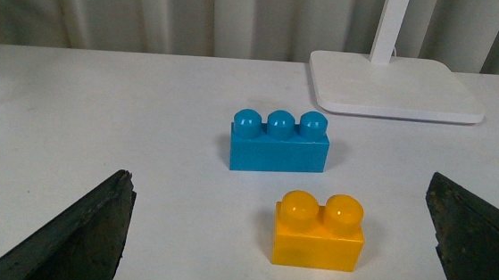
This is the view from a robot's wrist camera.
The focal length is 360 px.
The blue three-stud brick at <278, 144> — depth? Maybe 33.9 cm.
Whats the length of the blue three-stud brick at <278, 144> Roughly 9.4 cm at its longest.
